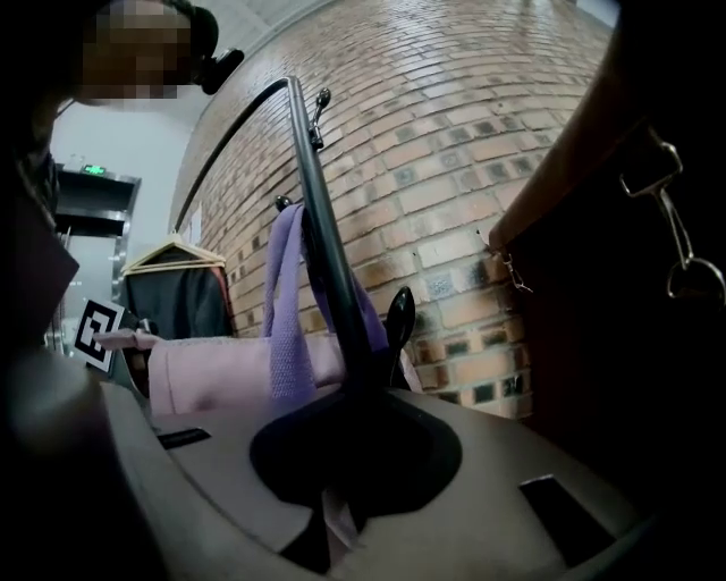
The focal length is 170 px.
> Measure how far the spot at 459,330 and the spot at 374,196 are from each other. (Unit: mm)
336 mm or so.
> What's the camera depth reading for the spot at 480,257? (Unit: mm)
Maybe 285 mm.
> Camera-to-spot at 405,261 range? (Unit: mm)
It's 340 mm away.
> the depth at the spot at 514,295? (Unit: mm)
It's roughly 260 mm from the lens.
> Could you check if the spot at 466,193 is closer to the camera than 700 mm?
yes
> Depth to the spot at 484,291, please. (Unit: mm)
Somewhere near 283 mm.
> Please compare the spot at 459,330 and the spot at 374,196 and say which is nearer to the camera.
Looks like the spot at 459,330.
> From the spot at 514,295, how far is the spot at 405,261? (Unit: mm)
Approximately 223 mm.
